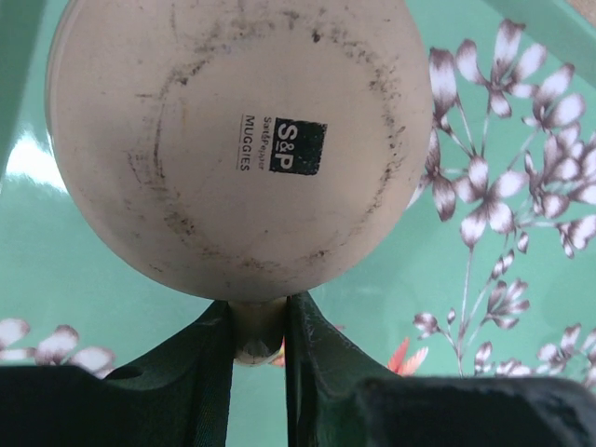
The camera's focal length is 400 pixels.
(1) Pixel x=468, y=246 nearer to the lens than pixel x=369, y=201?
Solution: no
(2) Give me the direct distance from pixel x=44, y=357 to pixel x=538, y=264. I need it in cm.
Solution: 27.9 cm
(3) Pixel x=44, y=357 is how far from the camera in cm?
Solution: 17.7 cm
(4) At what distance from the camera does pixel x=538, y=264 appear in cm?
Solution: 25.2 cm
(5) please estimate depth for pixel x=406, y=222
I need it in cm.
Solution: 20.7 cm
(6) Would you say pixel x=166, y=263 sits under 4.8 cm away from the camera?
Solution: no
